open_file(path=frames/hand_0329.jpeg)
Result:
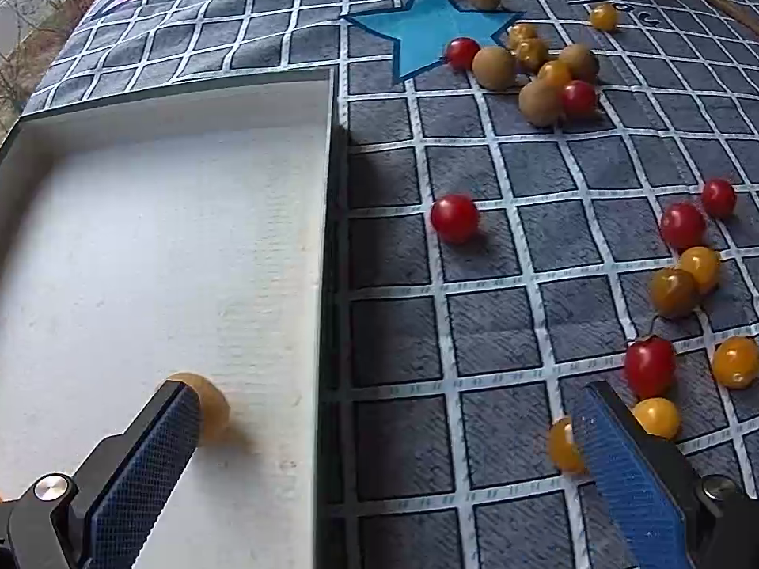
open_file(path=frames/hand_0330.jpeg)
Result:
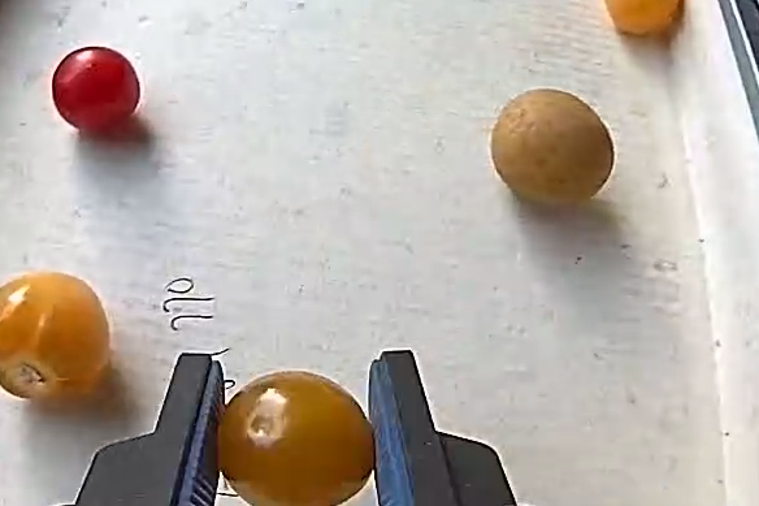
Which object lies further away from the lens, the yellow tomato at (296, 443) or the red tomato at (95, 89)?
The red tomato

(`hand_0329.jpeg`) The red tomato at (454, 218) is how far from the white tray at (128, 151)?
196 millimeters

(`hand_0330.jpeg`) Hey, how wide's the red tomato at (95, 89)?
21 millimeters

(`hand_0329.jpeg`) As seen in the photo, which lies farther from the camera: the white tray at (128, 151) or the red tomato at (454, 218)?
The white tray

